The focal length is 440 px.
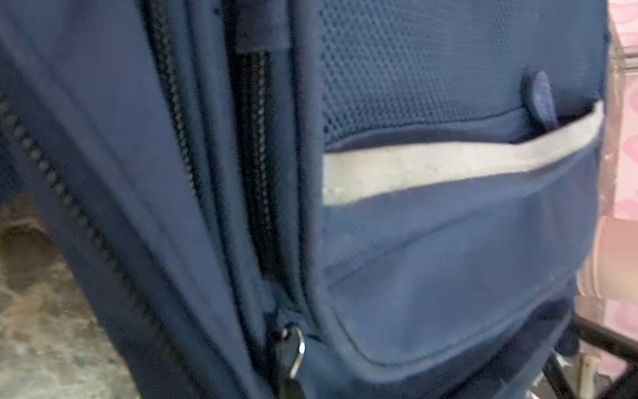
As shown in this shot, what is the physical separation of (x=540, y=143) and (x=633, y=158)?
72.7 cm

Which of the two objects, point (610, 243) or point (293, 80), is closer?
point (293, 80)

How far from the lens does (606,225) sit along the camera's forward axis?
1.831ft

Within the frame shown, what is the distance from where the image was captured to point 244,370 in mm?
71

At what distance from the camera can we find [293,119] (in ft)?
0.251

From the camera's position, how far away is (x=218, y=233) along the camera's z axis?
7.6 cm

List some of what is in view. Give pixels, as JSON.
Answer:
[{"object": "zipper ring", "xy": [291, 349]}]

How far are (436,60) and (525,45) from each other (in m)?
0.073

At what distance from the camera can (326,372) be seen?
0.107 meters

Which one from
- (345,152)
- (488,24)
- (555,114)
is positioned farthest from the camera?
(555,114)

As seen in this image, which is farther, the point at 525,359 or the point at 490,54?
the point at 525,359

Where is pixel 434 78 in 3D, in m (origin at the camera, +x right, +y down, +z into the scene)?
(0.031, -0.031, 0.121)

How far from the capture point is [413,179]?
0.114 metres

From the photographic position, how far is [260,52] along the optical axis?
0.072 metres

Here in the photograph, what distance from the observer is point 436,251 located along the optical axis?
132 millimetres

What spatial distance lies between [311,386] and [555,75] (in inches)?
6.58

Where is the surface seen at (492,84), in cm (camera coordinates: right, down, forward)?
(5.8, -3.7, 15.4)

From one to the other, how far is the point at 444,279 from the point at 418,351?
2.2cm
